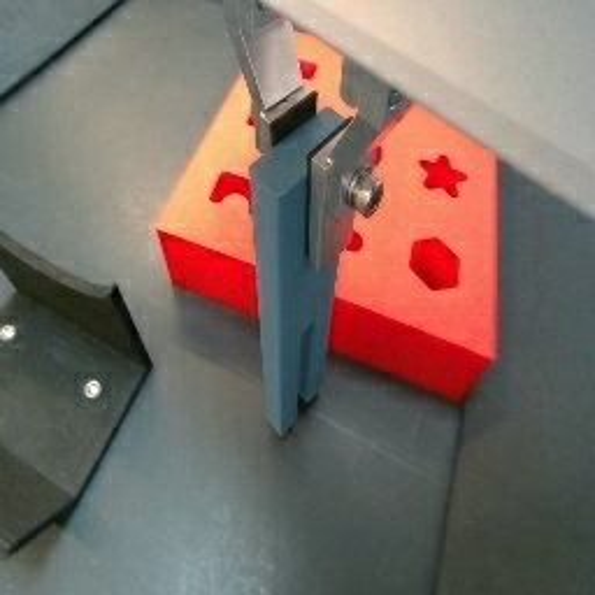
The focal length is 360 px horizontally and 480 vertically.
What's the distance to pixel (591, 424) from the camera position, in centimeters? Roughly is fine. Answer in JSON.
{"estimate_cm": 19}
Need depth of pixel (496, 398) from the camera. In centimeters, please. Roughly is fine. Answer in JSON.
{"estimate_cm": 24}
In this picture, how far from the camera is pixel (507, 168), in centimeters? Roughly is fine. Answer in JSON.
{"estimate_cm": 35}
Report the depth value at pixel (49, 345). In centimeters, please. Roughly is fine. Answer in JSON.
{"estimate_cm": 26}
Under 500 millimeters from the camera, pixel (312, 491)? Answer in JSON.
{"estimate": true}
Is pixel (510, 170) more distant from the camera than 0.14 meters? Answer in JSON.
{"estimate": true}
